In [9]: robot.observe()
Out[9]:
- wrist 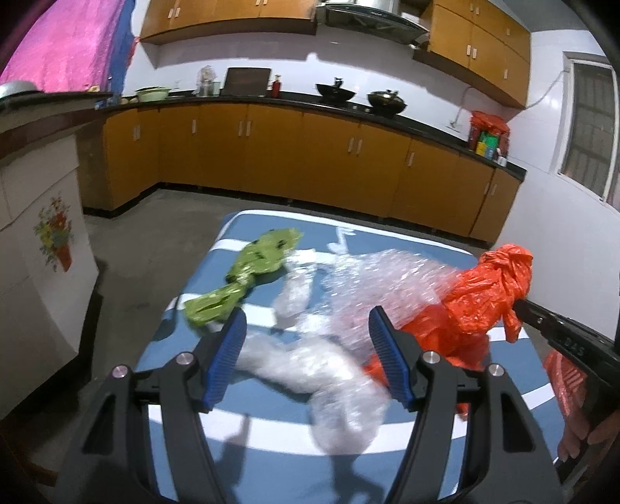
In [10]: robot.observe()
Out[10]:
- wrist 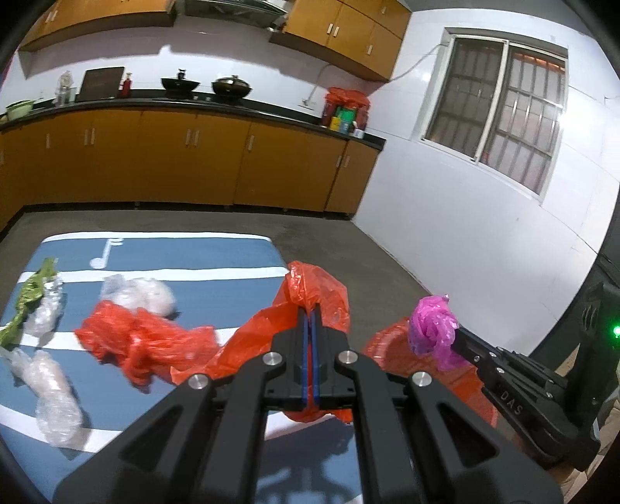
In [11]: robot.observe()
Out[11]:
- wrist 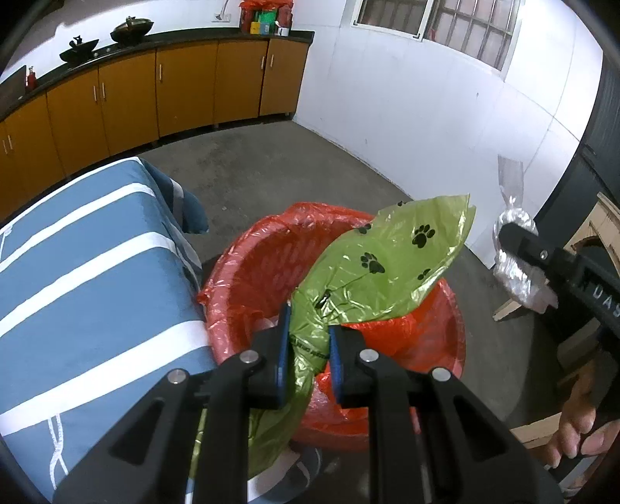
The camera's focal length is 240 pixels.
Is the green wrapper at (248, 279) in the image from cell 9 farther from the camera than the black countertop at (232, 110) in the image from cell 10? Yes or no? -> No
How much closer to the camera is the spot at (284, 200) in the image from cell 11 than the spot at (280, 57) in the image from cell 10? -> 45.2 centimeters
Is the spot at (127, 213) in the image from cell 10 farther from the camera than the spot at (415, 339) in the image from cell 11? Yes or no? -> Yes
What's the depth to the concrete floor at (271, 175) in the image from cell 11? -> Around 125.4 centimeters
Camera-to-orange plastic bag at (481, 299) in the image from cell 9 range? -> Around 16.6 centimeters
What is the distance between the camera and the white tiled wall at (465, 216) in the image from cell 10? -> Around 132.0 centimeters
